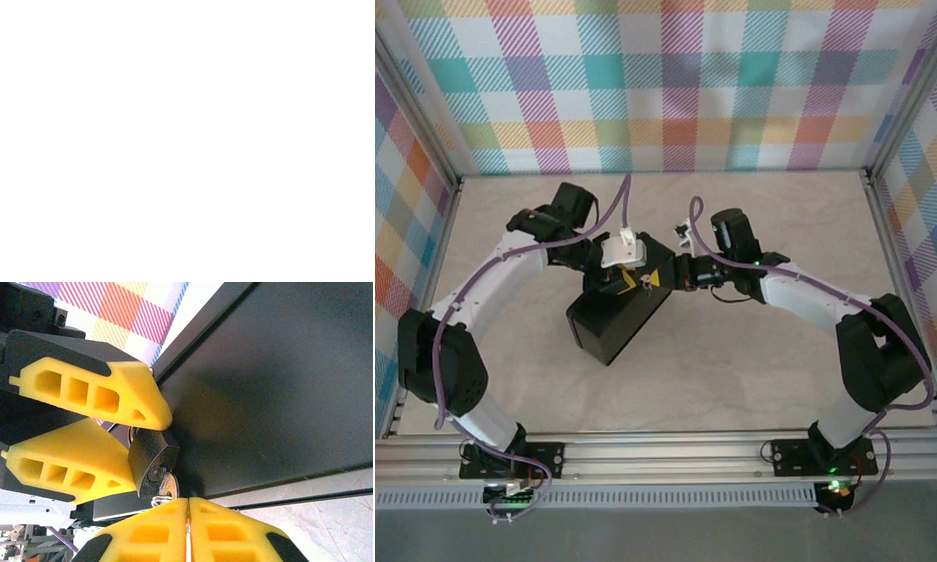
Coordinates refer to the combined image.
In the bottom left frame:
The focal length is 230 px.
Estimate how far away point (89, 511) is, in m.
0.403
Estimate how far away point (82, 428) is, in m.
0.138
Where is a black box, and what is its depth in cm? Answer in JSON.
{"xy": [274, 381], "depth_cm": 6.9}
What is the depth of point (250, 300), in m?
0.082
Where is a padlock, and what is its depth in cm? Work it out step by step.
Location: (150, 453)
Edges: (150, 497), (155, 430)
Apparent size = sqrt((155 - 150)^2 + (497 - 430)^2) = 67 px
Actual size: about 3.1 cm
Distance from the camera = focal length * actual size / apparent size = 230 * 3.1 / 67 = 10.6 cm
